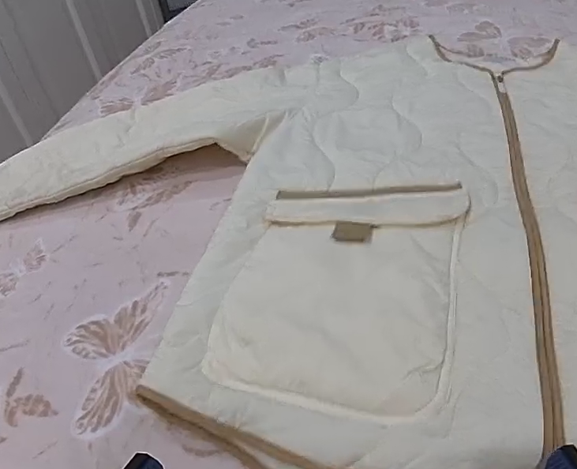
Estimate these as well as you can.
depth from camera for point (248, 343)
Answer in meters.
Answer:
Roughly 0.304 meters
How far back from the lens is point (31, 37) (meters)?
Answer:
Roughly 1.261 meters
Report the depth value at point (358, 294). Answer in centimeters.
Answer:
Roughly 31.6 centimeters
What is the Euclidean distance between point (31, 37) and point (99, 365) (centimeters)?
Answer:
Roughly 133.4 centimeters
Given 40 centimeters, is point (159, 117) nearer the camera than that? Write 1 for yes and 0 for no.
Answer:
0
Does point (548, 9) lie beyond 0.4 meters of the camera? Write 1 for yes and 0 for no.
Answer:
1
